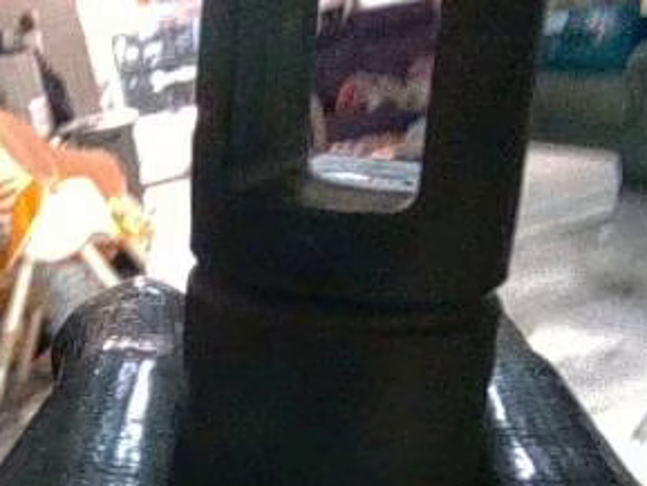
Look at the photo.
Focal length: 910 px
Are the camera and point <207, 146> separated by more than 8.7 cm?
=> no
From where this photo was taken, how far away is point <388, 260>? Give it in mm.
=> about 61 mm
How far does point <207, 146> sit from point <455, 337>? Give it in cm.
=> about 2.3 cm
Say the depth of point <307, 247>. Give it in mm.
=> about 62 mm
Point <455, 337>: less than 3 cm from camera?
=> no
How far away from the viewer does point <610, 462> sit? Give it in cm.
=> about 7.4 cm
